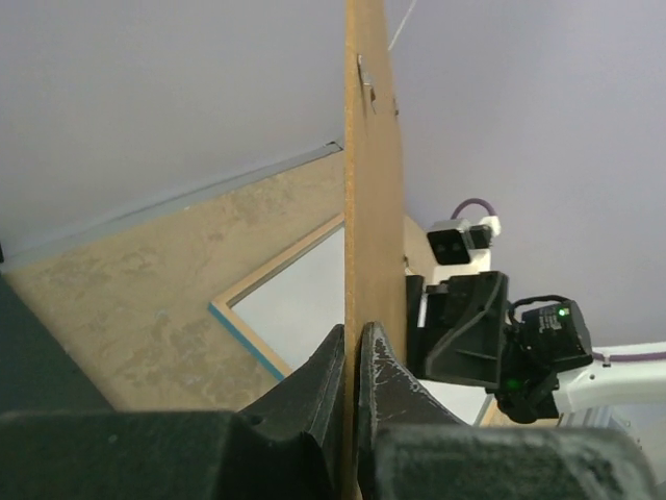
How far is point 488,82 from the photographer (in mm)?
777

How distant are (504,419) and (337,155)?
62.8cm

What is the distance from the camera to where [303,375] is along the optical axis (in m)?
0.097

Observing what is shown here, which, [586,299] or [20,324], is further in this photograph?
[586,299]

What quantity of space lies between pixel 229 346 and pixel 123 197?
0.856ft

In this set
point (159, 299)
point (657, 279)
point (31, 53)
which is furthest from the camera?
point (657, 279)

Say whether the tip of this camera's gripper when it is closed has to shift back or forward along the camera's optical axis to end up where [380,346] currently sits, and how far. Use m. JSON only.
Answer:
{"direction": "back", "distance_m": 0.031}

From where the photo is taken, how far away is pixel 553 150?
0.747 metres

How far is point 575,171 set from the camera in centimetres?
73.5

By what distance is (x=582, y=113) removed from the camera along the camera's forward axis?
694mm

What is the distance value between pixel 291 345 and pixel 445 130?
510mm

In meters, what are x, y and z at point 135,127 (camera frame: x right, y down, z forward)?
(-0.246, -0.153, 0.591)

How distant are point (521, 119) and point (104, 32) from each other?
63.3cm

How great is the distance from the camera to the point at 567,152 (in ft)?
2.401

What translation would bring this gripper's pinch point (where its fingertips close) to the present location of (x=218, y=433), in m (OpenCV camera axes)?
(-0.017, -0.013, -0.115)

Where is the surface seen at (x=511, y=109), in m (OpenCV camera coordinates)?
(0.319, -0.250, 0.768)

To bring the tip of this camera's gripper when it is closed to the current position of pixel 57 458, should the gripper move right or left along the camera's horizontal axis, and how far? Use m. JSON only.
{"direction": "left", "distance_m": 0.028}

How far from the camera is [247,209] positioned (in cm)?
79.7

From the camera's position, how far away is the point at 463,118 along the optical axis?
0.833 m

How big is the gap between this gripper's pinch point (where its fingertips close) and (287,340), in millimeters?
541

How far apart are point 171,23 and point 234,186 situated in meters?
0.332

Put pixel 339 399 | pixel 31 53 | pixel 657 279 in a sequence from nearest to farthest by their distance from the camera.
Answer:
pixel 339 399
pixel 31 53
pixel 657 279

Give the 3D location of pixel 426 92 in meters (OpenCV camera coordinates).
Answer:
(0.184, -0.309, 0.863)

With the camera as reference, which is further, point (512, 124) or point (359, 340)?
point (512, 124)

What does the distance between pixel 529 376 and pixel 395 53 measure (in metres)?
0.681

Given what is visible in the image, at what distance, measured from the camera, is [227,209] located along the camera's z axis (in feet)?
2.554

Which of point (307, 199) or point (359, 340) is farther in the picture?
point (307, 199)
